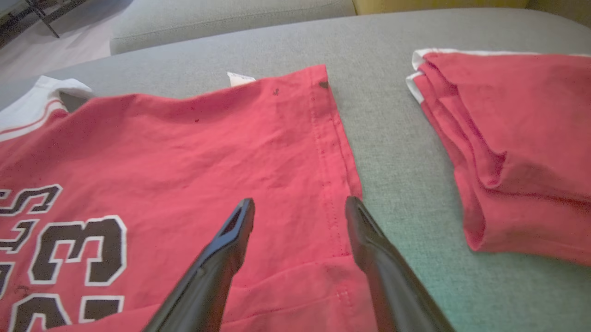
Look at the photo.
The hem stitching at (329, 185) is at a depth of 15 centimeters.
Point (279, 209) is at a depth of 14 centimeters.
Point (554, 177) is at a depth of 10 centimeters.
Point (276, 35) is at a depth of 29 centimeters.
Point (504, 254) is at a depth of 12 centimeters.
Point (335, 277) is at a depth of 11 centimeters.
